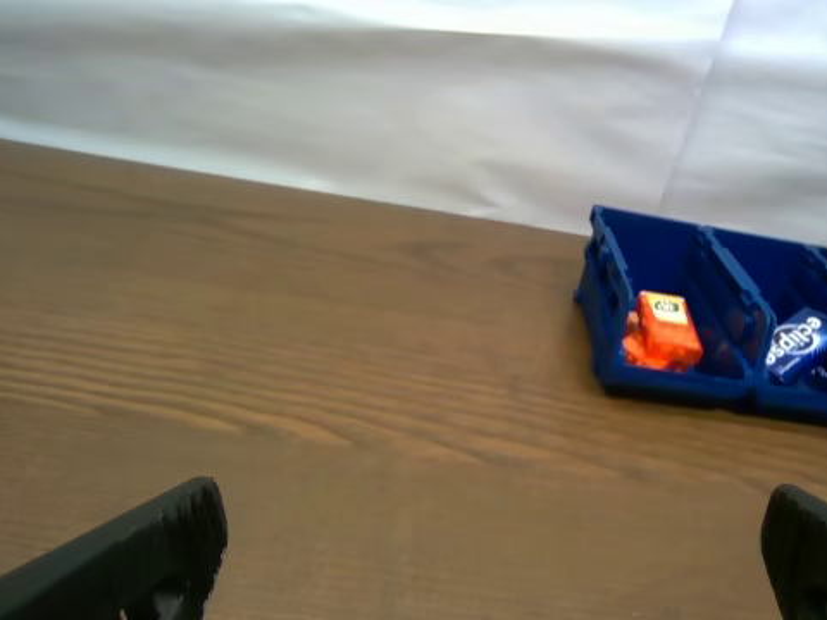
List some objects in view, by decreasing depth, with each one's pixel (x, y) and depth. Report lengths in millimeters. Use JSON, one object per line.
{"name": "blue plastic bin", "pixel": [626, 254], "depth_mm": 494}
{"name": "orange small box", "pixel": [662, 333], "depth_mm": 392}

